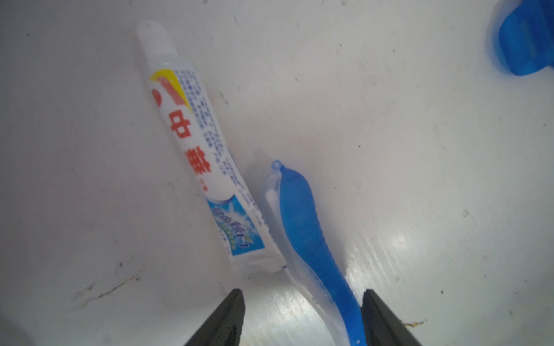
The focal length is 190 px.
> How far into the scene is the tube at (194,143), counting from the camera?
Roughly 0.077 meters
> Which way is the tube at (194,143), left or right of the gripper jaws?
Left
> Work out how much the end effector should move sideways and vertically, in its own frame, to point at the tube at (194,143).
0.040 meters left / 0.067 meters up
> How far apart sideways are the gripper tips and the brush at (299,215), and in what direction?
0.003 meters right
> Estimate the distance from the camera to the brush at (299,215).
Roughly 0.091 meters
